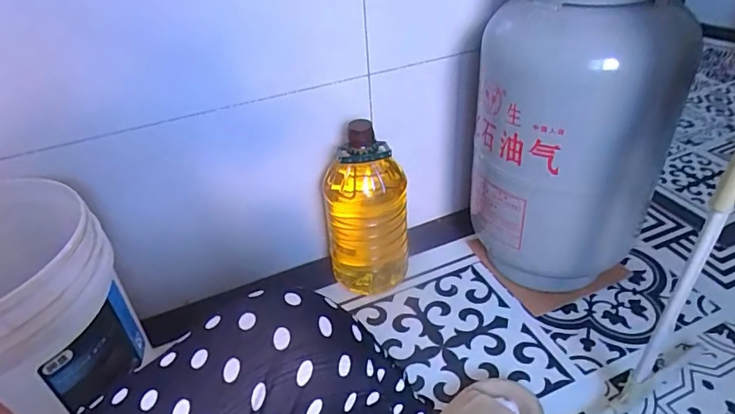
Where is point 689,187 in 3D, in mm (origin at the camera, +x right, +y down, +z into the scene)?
(765, -47, 1134)

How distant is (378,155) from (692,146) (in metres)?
0.97

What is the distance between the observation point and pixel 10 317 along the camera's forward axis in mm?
512

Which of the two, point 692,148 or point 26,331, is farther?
point 692,148

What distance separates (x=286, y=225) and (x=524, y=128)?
1.765 ft

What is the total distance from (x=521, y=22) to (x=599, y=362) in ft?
1.88

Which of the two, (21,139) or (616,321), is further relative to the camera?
(616,321)

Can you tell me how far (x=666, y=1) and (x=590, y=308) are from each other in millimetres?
540

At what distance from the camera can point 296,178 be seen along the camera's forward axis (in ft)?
3.17

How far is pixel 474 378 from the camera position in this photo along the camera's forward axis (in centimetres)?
81.2

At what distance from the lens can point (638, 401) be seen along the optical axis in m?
0.76

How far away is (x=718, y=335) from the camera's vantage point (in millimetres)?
831

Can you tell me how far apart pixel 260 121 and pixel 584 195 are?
55.3 centimetres

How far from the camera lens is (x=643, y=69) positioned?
0.63 metres

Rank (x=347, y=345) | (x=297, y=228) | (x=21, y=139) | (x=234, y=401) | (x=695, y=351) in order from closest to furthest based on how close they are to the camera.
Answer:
(x=234, y=401) → (x=347, y=345) → (x=21, y=139) → (x=695, y=351) → (x=297, y=228)

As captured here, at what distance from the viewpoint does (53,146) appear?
737 mm

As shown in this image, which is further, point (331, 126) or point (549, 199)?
point (331, 126)

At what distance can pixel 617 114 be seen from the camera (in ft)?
2.15

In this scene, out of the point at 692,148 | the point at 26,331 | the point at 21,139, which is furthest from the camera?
the point at 692,148

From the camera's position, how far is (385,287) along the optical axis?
973mm

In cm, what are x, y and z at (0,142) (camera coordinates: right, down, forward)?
(-53.6, -9.5, 69.6)

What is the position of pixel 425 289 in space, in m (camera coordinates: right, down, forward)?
(0.119, 0.168, 0.975)

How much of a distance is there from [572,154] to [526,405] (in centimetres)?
37.9
